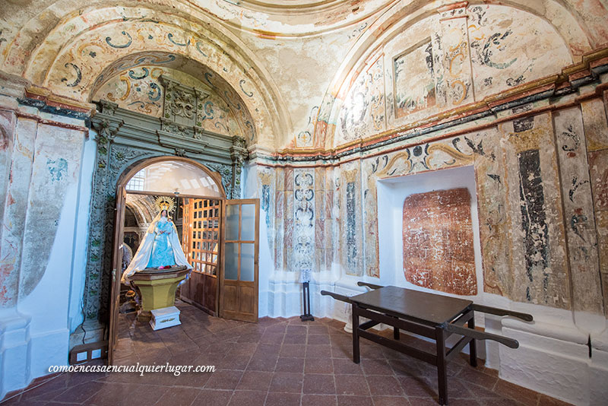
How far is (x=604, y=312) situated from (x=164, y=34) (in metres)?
7.02

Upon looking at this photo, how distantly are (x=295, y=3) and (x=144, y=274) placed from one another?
5.85 m

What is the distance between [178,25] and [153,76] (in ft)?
3.35

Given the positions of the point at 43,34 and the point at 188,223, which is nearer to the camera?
the point at 43,34

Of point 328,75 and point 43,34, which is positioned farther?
point 328,75

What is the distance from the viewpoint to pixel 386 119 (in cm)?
468

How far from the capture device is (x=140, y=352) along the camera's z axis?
12.1 feet

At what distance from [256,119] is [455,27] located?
3.84 metres

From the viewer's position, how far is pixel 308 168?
5.54 m

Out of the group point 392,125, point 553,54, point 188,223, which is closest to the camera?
point 553,54

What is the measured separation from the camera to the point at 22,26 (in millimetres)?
3125

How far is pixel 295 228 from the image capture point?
538 cm

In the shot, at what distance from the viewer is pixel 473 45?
12.0 ft

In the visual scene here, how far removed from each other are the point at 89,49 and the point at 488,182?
19.7ft

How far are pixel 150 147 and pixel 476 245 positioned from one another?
576 centimetres

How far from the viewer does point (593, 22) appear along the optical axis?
107 inches

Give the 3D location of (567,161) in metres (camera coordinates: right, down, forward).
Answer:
(3.02, -0.47, 2.84)

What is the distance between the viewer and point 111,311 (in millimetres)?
3219

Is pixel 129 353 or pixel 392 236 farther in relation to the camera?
pixel 392 236

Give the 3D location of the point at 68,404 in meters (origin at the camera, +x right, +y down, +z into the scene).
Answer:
(-2.46, 2.09, 2.58)

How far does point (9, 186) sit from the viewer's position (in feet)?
9.70

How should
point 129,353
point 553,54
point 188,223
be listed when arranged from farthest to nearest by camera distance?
point 188,223 > point 129,353 > point 553,54

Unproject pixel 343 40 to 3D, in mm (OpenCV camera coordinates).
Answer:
(788, -3266, 4984)
